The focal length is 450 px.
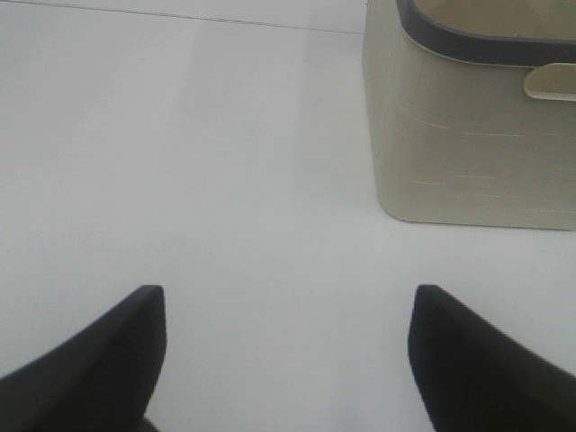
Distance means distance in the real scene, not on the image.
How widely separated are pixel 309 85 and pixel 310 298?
0.314 meters

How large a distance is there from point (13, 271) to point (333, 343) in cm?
29.0

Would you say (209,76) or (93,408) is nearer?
(93,408)

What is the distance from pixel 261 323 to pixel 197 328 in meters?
0.053

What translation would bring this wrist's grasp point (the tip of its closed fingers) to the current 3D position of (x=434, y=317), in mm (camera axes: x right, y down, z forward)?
(34, -4, -16)

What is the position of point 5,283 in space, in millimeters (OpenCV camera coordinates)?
(-248, 73, 400)

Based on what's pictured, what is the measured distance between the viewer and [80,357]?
0.081 meters

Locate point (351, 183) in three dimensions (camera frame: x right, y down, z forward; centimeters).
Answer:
(6.9, -1.9, 48.7)

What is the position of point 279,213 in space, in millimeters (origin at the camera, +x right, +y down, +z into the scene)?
(-9, 14, 456)

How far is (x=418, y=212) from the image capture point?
43.5 cm

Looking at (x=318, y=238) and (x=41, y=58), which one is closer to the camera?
(x=318, y=238)

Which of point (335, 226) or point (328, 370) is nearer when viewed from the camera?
point (328, 370)

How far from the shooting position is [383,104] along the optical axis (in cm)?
43.6

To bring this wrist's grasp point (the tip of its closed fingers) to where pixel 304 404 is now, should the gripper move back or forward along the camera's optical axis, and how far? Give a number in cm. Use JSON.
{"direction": "forward", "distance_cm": 21.8}

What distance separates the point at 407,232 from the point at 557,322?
5.68 inches

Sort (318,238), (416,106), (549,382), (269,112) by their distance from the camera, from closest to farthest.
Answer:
(549,382), (416,106), (318,238), (269,112)

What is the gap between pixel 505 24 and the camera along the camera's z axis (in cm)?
60.6

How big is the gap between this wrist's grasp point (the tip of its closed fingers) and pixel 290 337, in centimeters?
26.4

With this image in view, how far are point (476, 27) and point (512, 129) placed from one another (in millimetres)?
339

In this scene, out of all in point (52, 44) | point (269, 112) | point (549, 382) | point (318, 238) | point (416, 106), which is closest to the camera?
point (549, 382)

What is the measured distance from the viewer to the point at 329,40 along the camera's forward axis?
0.676 m

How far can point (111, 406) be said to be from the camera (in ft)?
0.283

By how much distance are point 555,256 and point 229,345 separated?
0.312 meters

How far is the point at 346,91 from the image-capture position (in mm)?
594

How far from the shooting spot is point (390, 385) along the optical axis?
348 mm

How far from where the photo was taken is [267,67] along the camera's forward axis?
2.050 feet

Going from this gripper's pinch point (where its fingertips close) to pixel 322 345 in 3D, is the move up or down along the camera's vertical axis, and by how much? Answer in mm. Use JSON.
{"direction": "down", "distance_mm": 87}
